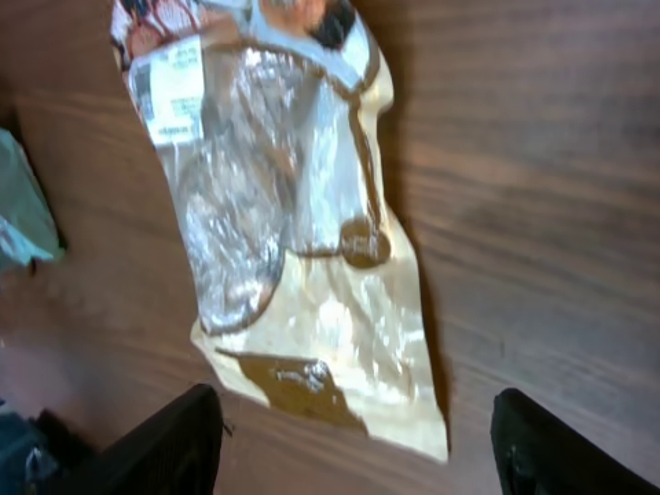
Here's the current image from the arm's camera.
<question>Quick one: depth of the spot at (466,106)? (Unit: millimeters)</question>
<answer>151 mm</answer>
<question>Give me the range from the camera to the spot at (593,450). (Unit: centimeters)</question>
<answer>6.3 cm</answer>
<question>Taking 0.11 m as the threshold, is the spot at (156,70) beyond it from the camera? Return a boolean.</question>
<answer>true</answer>
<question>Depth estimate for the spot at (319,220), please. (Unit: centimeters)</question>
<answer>18.8 cm</answer>
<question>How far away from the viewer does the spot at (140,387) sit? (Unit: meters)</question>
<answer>0.378 m</answer>
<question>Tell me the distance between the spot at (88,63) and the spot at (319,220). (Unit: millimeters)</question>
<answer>191 mm</answer>
